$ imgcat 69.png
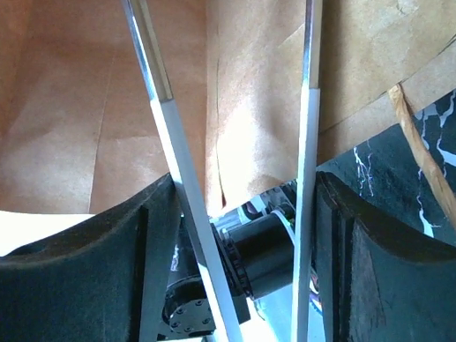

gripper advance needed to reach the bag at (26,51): 10 cm
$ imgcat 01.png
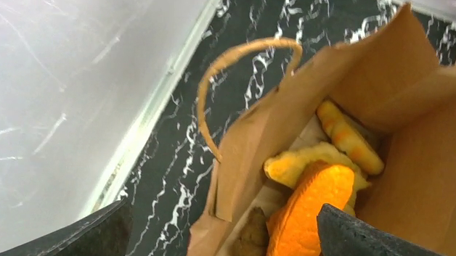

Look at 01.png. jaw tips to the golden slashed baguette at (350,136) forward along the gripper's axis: 22 cm
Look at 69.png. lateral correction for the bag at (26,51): left
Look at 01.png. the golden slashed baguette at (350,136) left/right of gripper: right
